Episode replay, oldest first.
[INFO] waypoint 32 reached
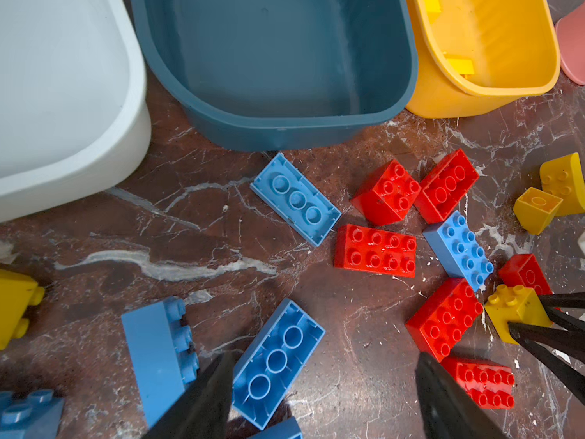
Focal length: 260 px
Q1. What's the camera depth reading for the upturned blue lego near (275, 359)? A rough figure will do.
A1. 17 centimetres.

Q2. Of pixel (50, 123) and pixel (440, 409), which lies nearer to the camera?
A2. Pixel (440, 409).

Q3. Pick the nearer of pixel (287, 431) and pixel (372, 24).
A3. Pixel (287, 431).

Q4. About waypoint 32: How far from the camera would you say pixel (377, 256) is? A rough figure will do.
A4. 19 centimetres.

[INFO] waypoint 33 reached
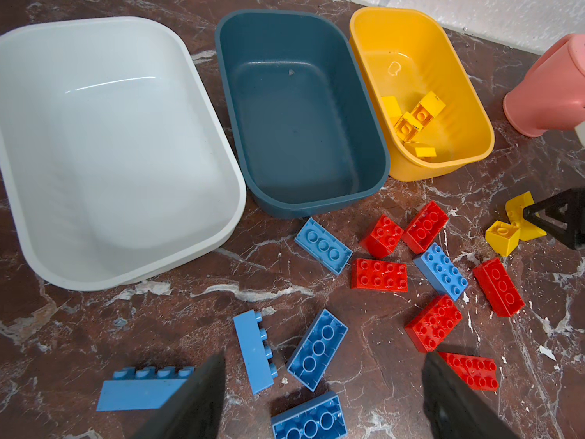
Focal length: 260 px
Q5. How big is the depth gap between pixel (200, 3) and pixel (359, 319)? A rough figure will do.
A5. 11 centimetres.

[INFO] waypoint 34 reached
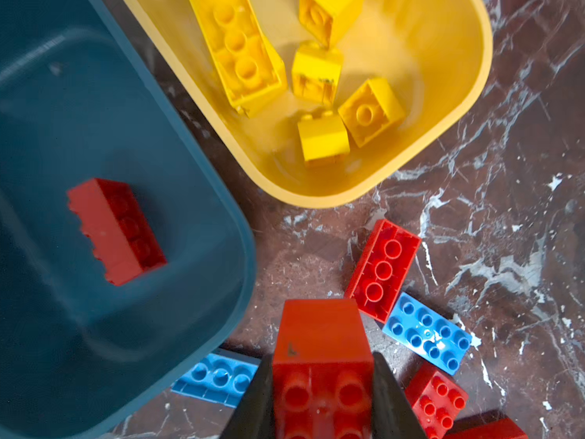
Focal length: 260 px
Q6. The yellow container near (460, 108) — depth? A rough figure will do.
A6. 14 centimetres.

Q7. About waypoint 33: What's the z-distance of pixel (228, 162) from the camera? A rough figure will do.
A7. 26 centimetres.

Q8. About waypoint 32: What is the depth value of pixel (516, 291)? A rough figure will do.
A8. 22 centimetres.

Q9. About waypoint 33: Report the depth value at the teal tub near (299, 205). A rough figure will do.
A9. 25 centimetres.

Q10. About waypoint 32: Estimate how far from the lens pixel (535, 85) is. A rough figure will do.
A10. 22 centimetres.

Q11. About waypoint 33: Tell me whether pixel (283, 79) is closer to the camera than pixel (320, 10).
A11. Yes.

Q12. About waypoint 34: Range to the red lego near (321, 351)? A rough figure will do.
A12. 8 centimetres.

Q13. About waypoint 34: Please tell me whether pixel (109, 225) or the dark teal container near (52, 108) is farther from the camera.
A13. The dark teal container near (52, 108).

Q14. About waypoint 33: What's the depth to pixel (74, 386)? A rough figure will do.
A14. 24 centimetres.

